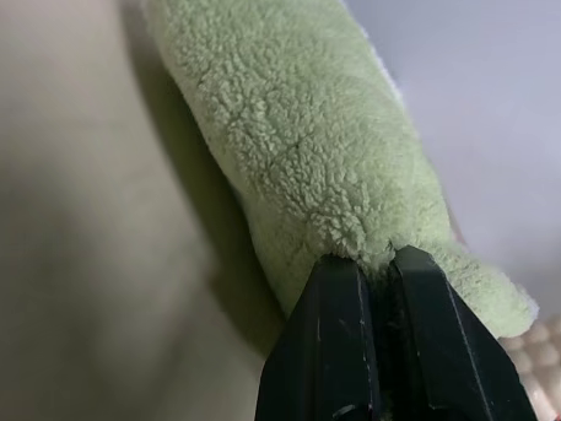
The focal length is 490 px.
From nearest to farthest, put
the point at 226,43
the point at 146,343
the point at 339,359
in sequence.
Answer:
the point at 339,359
the point at 146,343
the point at 226,43

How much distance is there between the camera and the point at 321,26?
0.369ft

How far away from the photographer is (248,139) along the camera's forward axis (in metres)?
0.102

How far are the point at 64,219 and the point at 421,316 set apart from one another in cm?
6.1

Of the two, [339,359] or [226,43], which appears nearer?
[339,359]

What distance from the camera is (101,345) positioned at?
0.079m

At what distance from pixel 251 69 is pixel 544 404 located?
533 mm

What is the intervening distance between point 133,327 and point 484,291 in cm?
7.3

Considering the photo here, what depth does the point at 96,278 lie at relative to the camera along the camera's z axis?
85 mm

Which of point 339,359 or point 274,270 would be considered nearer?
point 339,359

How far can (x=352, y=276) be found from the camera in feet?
0.251

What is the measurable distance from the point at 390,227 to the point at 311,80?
37 mm

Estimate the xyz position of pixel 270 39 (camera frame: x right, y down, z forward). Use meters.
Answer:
(-0.002, -0.038, 0.109)

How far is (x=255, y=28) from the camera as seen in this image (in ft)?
0.359

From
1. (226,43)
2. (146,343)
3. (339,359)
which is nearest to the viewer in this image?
(339,359)

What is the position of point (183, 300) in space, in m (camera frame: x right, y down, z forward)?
(-0.019, 0.018, 0.098)

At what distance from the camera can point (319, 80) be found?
10.4cm

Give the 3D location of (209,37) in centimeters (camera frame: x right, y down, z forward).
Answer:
(-1.6, -3.9, 10.9)

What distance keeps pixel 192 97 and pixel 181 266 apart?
3.8 centimetres

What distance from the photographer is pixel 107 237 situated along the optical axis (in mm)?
91

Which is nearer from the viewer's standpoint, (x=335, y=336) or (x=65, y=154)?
(x=335, y=336)

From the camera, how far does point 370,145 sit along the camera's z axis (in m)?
0.096
